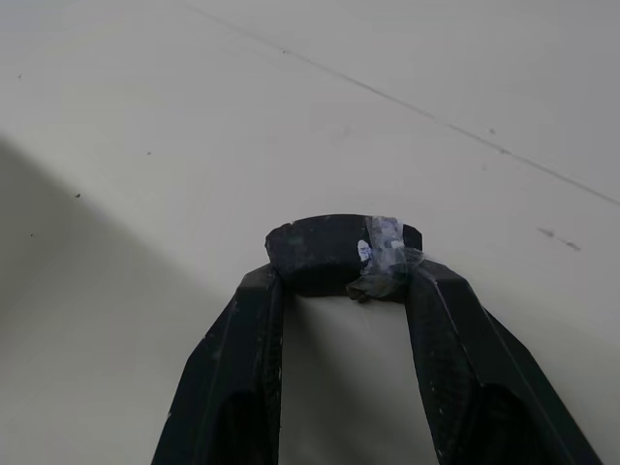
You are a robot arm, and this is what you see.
Which one is more distant from the lens: the spot at (212, 362) or the spot at (256, 54)?
the spot at (256, 54)

depth from camera for the spot at (347, 321)
Give it in mm. No need to be exact.
99 mm

From the camera's point of view, is the spot at (281, 41) or the spot at (418, 367) farther away?
the spot at (281, 41)

